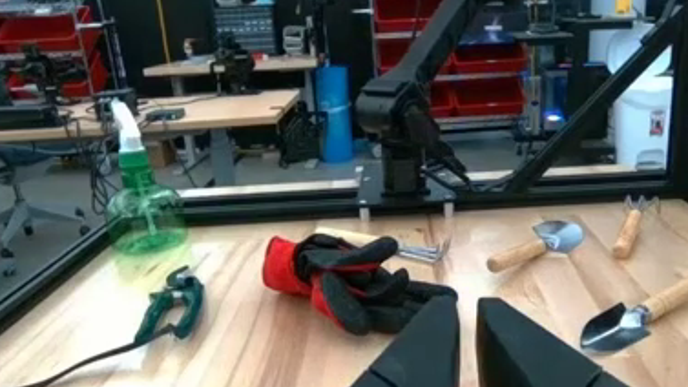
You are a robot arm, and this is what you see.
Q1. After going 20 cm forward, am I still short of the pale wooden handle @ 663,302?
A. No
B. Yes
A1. B

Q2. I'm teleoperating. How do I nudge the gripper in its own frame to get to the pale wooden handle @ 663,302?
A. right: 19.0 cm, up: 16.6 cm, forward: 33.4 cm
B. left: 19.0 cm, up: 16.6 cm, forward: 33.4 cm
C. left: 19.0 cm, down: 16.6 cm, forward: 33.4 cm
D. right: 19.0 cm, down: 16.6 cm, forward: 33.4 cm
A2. D

